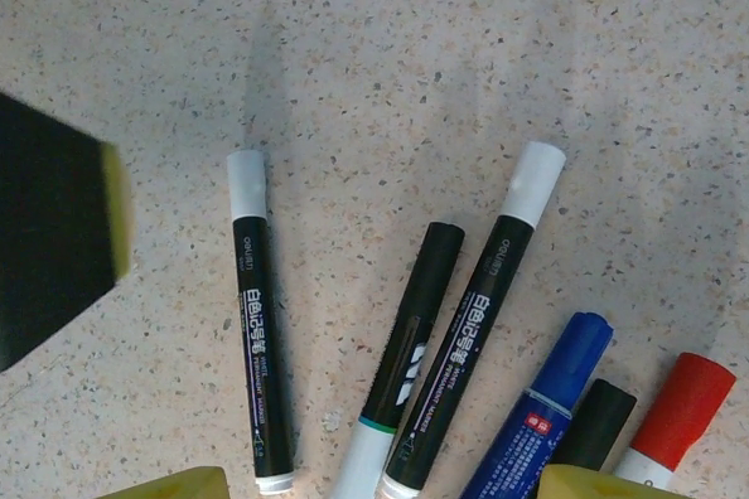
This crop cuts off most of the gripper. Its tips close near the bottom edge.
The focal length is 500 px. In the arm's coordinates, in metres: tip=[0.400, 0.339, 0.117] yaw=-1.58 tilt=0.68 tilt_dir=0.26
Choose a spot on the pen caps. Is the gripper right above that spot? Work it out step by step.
Pen caps: at (581, 347)
Spot straight below the gripper: (432, 448)
Gap right in the image ≈ 0.053 m
Gap up in the image ≈ 0.034 m
Image right, in the arm's axes = (cos(yaw), sin(yaw)) = (cos(-1.58), sin(-1.58)) = (-0.009, -1.000)
Image up, in the arm's axes = (-sin(yaw), cos(yaw)) = (1.000, -0.009)
Move = gap right × image right + gap up × image up = 0.053 × (-0.009, -1.000) + 0.034 × (1.000, -0.009) = (0.034, -0.053) m
Goal = tip + move = (0.400, 0.339) + (0.034, -0.053) = (0.434, 0.286) m
Length of the move = √(0.034² + (-0.053)²) = 0.063 m
Lined up (within 0.02 m)? 0.063 ≥ 0.02, so no
